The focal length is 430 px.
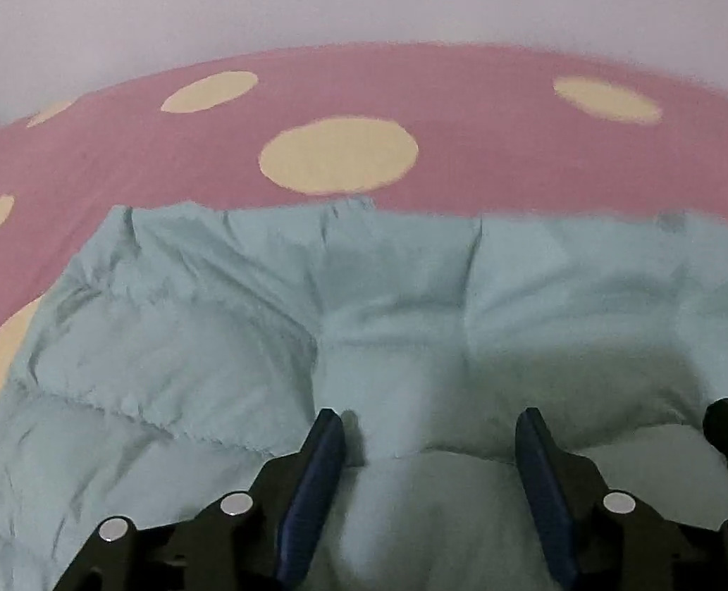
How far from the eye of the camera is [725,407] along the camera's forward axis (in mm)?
96

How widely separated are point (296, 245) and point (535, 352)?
0.295 feet

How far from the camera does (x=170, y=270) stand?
16.4 centimetres

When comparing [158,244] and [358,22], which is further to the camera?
[358,22]

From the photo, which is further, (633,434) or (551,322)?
(551,322)

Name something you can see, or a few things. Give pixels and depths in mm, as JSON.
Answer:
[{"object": "pale blue quilted puffer jacket", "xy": [404, 310], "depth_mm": 147}]

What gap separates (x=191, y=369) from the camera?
139 mm

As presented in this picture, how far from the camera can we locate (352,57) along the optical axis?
0.41 m

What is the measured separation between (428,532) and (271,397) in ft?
0.21

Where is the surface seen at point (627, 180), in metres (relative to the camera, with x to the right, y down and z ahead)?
(0.167, -0.078, 0.239)

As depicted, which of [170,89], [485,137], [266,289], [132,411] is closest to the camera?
[132,411]

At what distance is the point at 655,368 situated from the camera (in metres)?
0.12

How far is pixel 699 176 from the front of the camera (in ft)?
0.81

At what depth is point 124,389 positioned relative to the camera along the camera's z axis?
0.14 meters

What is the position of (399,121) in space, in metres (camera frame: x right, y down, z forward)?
(0.023, -0.126, 0.298)

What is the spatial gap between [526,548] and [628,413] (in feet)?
0.20

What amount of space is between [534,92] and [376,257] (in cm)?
28.4

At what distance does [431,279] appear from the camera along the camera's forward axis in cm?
14.8
